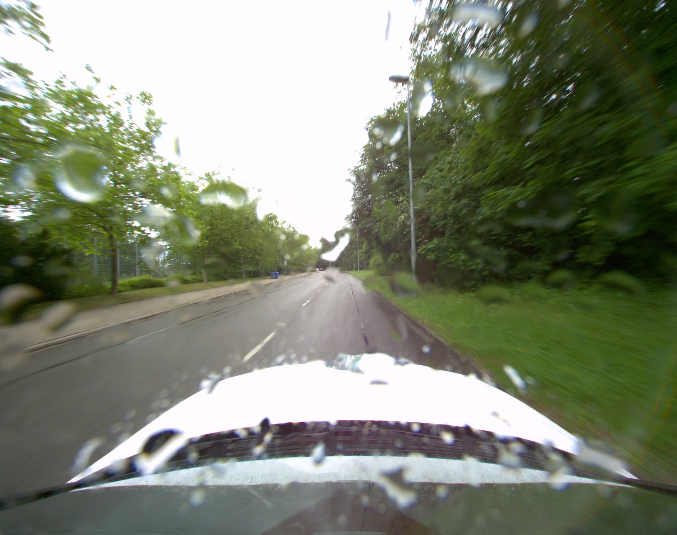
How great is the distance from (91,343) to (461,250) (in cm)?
1076

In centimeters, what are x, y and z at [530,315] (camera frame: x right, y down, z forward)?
(384, 99, 519)

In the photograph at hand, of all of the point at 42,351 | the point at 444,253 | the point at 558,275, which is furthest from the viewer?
the point at 444,253

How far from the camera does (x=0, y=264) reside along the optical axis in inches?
402

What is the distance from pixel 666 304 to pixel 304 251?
62469mm

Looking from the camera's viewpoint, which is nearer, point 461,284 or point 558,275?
point 558,275

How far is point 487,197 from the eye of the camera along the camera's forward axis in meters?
6.96

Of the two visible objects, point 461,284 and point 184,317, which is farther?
point 461,284

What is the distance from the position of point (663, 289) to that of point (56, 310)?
56.7ft

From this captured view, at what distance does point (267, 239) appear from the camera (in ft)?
116

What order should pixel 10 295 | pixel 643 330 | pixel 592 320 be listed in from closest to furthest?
pixel 643 330 → pixel 592 320 → pixel 10 295

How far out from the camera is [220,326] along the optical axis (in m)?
6.76

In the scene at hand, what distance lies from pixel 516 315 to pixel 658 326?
1.74 meters

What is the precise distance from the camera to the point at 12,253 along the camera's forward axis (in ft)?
35.9

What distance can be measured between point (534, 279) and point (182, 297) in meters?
16.4

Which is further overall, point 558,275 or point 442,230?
point 442,230

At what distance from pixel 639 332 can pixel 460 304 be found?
11.7ft

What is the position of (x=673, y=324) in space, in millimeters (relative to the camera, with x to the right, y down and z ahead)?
(4665, 818, 3579)

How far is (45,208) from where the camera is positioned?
11788mm

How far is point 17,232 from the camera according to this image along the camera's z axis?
963 cm

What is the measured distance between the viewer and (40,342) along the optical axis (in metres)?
5.85

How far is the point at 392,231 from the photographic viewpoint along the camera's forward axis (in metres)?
12.2

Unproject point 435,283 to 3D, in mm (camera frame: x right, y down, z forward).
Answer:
(4784, 897, 13119)
